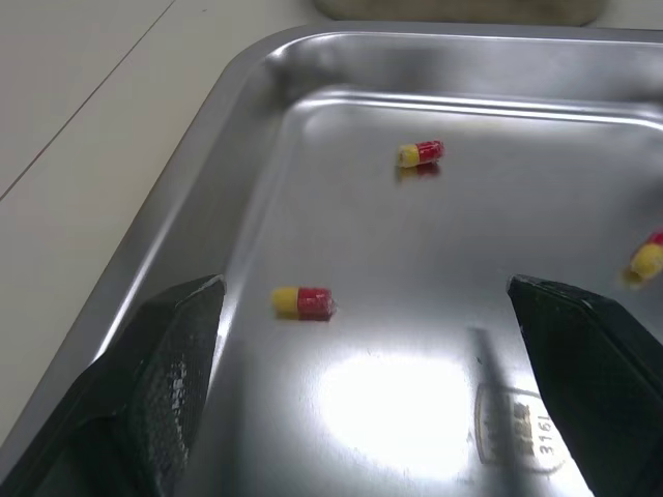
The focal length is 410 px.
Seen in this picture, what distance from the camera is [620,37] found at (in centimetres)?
15.9

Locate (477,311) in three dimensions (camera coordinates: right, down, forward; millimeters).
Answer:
(43, 19, 123)

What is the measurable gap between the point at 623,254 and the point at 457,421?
3.17 inches

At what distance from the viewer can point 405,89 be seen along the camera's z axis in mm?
183

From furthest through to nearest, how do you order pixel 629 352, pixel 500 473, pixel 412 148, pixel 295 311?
pixel 412 148 > pixel 295 311 > pixel 500 473 > pixel 629 352

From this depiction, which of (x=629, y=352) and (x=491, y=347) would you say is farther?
(x=491, y=347)

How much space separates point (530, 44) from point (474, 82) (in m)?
0.025

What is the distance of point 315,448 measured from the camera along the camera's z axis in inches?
4.07

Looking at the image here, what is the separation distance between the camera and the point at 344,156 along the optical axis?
16.8 cm

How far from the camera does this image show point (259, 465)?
10.2 cm

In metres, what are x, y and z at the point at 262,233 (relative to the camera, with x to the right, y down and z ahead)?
(-0.026, -0.005, 0.147)

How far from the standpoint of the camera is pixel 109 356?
2.39 inches

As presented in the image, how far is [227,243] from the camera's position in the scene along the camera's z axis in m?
0.141

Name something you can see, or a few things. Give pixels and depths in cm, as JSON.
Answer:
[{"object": "red-yellow capsule", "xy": [303, 301], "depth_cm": 12.2}]

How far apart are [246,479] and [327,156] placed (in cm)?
11.9

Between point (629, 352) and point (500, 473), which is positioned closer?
point (629, 352)

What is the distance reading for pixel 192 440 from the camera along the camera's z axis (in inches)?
2.91

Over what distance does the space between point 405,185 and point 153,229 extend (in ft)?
0.297
